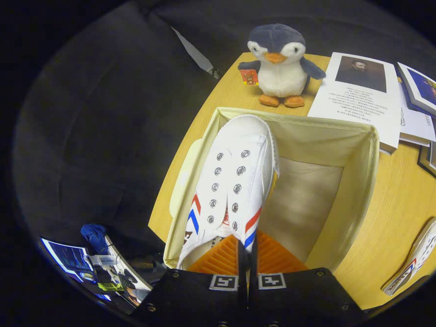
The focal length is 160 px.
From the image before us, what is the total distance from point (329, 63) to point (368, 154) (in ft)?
1.025

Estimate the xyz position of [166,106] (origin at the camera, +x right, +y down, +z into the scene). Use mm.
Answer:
(-280, -331, 763)

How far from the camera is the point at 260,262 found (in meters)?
0.083

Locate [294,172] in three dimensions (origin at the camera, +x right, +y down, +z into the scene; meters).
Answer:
(0.146, 0.019, 0.286)

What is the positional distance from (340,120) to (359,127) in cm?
2.4

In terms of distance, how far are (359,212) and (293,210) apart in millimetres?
176

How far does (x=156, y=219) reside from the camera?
18.57 inches

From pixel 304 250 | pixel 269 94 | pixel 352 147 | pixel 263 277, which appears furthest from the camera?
pixel 269 94

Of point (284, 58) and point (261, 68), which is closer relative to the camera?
point (284, 58)

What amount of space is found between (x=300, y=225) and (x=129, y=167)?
79.7 centimetres

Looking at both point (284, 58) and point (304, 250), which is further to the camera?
point (304, 250)

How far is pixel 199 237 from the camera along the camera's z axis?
0.448 ft

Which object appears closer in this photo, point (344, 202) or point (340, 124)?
point (340, 124)

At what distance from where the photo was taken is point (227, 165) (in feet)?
0.487

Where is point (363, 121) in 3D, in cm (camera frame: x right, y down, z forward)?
(22.6, -8.1, 17.3)

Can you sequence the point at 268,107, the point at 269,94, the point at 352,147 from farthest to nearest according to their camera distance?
the point at 268,107
the point at 269,94
the point at 352,147

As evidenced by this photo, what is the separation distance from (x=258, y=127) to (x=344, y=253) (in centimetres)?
16.4

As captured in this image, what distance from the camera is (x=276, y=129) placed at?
0.656 ft

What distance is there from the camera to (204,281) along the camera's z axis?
0.062 m

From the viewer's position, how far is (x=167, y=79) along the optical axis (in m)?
0.688

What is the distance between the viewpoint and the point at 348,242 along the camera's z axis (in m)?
0.094

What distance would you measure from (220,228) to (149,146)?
774mm

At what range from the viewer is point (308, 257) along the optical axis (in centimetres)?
21.8
